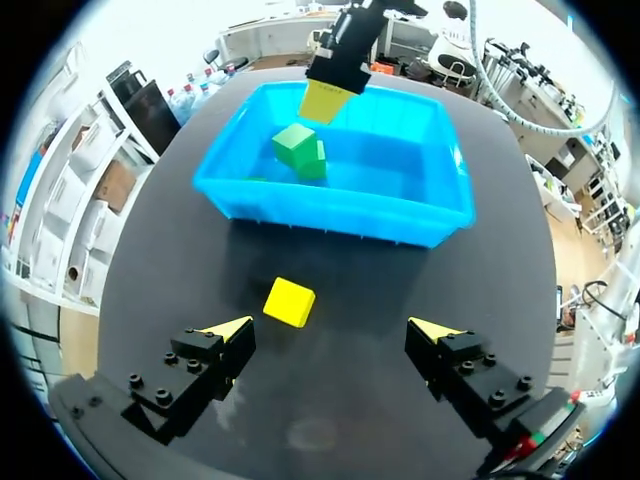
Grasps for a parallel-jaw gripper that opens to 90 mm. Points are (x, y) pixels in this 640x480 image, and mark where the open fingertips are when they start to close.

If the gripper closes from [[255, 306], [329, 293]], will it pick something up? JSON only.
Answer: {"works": true}

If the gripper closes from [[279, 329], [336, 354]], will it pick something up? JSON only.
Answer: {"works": false, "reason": "finger_hits_object"}

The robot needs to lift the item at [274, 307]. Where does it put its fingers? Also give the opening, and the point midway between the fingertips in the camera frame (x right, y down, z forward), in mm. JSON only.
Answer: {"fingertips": [[265, 292], [321, 316]], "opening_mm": 53, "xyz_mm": [-32, 51, 173]}

